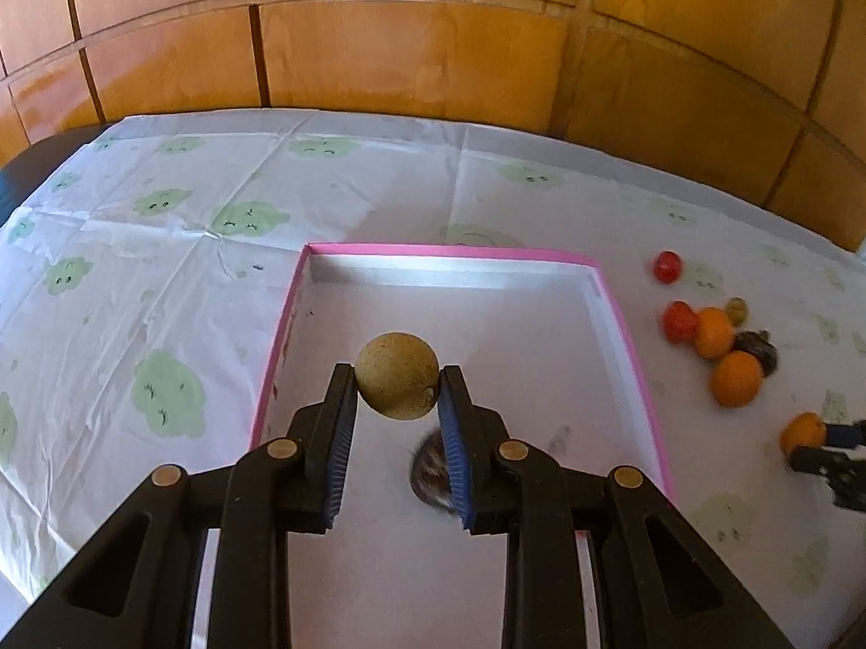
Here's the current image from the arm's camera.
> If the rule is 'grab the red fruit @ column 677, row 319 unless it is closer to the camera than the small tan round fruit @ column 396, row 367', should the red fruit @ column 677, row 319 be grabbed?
Yes
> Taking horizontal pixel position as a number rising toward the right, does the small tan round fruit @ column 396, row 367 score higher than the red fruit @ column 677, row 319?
No
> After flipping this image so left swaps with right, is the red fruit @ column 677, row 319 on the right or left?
Left
